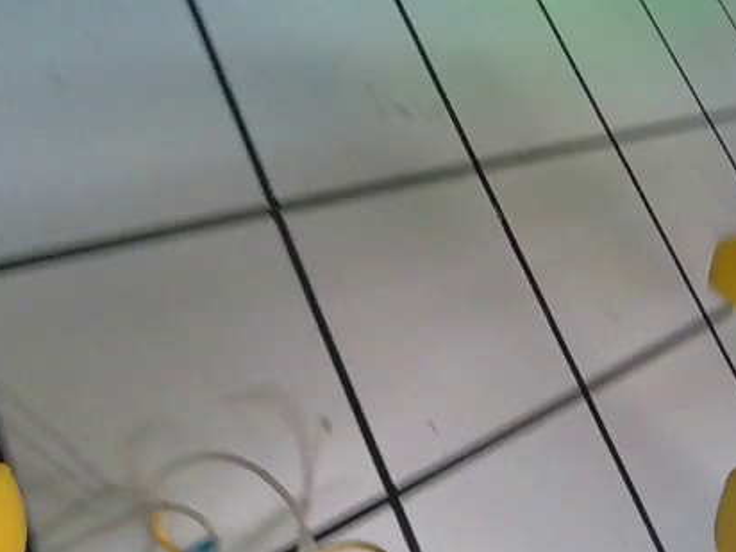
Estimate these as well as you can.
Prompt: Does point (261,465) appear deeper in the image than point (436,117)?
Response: Nope

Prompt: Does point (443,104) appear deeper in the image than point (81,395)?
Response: Yep

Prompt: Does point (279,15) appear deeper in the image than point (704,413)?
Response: Nope

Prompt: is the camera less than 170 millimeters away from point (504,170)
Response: Nope

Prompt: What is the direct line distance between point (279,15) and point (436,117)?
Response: They're about 76 millimeters apart.

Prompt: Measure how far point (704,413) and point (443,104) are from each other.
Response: Just about 177 millimeters.

